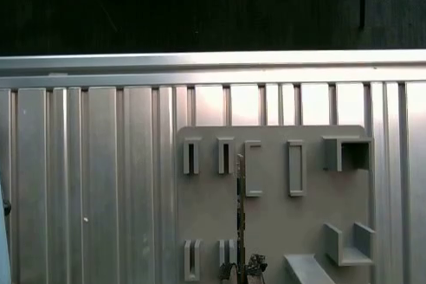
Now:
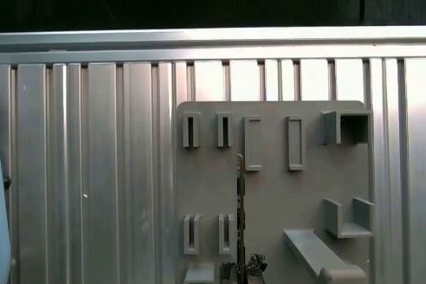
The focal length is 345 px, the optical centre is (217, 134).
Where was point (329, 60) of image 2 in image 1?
[330, 83]
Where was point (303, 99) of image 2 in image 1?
[304, 123]
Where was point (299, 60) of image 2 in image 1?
[299, 83]
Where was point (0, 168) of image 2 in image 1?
[0, 194]
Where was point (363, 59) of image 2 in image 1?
[364, 83]
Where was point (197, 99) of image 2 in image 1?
[198, 123]
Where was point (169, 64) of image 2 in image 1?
[169, 88]
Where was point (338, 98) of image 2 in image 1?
[339, 122]
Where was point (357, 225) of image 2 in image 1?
[357, 251]
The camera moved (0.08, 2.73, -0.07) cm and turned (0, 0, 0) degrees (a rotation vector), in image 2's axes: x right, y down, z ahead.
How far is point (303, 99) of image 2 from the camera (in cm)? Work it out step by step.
In image 1: (304, 123)
Lens distortion: small
Corrected for the turn = (304, 123) rotated by (0, 0, 0) degrees = (304, 123)
Disparity in y = 123 - 99 = 24 px
Pixels from centre = 123 - 134 = -11 px
Depth = (focal length * move down - pixels from centre * move ahead) / disparity = (345 * 2.73 - (-11) * (-0.07)) / 24 = (941.85 - 0.77) / 24 = 941.08 / 24 = 39.2 cm
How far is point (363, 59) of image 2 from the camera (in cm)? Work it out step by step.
In image 1: (364, 83)
Lens distortion: small
Corrected for the turn = (364, 83) rotated by (0, 0, 0) degrees = (364, 83)
Disparity in y = 83 - 59 = 24 px
Pixels from centre = 83 - 134 = -51 px
Depth = (focal length * move down - pixels from centre * move ahead) / disparity = (345 * 2.73 - (-51) * (-0.07)) / 24 = (941.85 - 3.57) / 24 = 938.28 / 24 = 39.1 cm
